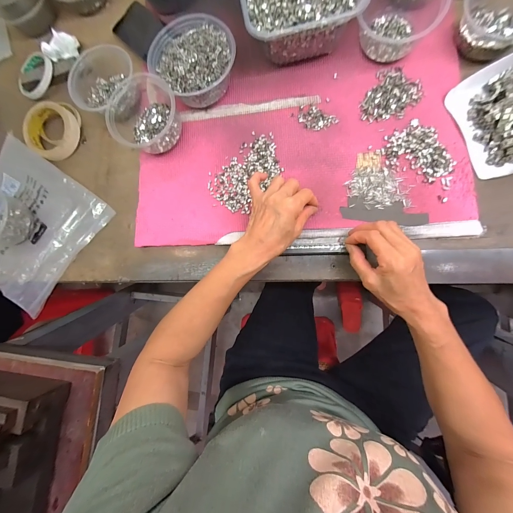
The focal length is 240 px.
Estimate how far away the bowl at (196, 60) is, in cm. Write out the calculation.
Opposite edges: (195, 13), (195, 108)
Real size ≈ 15.8 cm
Apparent size = 108 − 13 = 95 px
Depth = focal length × real size / apparent size = 240 × 15.8 / 95 = 39.9 cm
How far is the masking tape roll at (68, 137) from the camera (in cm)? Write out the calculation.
Opposite edges: (51, 101), (51, 161)
Real size ≈ 11.2 cm
Apparent size = 161 − 101 = 60 px
Depth = focal length × real size / apparent size = 240 × 11.2 / 60 = 44.8 cm
